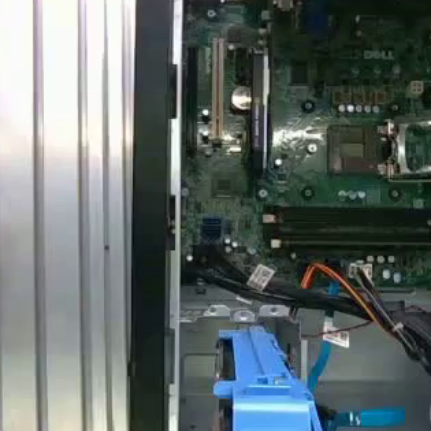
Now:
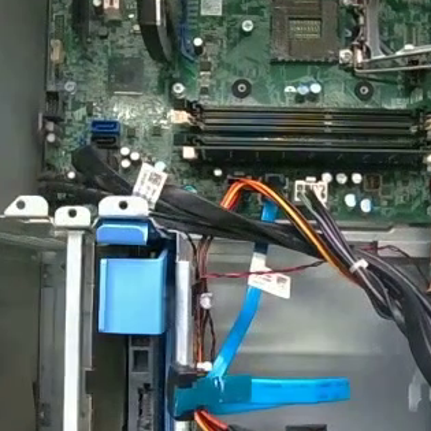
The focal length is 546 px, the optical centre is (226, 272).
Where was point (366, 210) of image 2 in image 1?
[397, 280]
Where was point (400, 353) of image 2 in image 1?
[417, 378]
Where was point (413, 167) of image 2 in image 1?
[429, 249]
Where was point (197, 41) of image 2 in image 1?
[278, 161]
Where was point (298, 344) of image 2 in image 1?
[347, 374]
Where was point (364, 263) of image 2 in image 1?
[401, 325]
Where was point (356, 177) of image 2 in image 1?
[391, 258]
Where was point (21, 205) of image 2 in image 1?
[211, 309]
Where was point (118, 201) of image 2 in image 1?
[270, 307]
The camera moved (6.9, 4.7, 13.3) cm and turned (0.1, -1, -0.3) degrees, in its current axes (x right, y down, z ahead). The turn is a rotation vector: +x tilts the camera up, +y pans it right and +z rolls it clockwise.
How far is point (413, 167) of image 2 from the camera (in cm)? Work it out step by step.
Same point in image 1: (429, 249)
Lens distortion: small
With the camera's turn undone = (429, 249) rotated by (-0.1, 1, 0.3) degrees = (440, 251)
Shift in y = 251 - 167 = 84 px
Pixels from centre = 251 - 272 = -21 px
Depth = (focal length * move down - pixels from centre * move ahead) / shift = (546 * 4.7 - (-21) * 13.3) / 84 = (2566.2 - (-279.3)) / 84 = 2845.5 / 84 = 33.9 cm
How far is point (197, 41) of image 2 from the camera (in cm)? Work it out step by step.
Same point in image 1: (278, 161)
Lens distortion: small
With the camera's turn undone = (278, 161) rotated by (-0.1, 1, 0.3) degrees = (288, 162)
Shift in y = 162 - 41 = 121 px
Pixels from centre = 162 - 272 = -110 px
Depth = (focal length * move down - pixels from centre * move ahead) / shift = (546 * 4.7 - (-110) * 13.3) / 121 = (2566.2 - (-1463)) / 121 = 4029.2 / 121 = 33.3 cm
